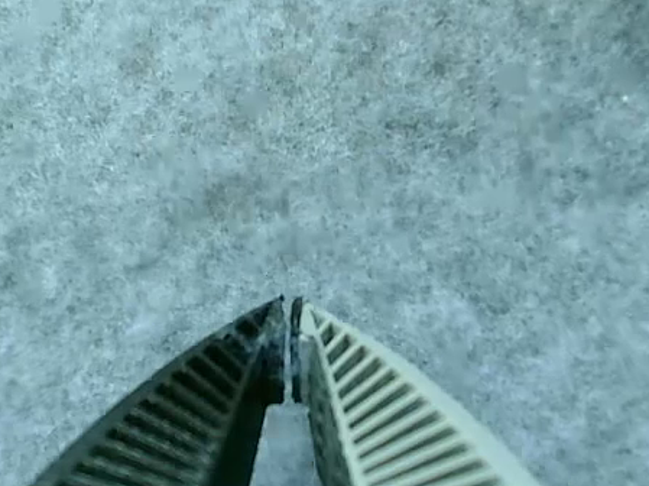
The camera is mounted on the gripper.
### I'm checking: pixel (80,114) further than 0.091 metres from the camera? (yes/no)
yes

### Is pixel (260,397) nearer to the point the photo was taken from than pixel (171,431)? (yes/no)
no

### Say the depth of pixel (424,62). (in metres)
0.147

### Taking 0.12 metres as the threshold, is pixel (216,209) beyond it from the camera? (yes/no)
yes

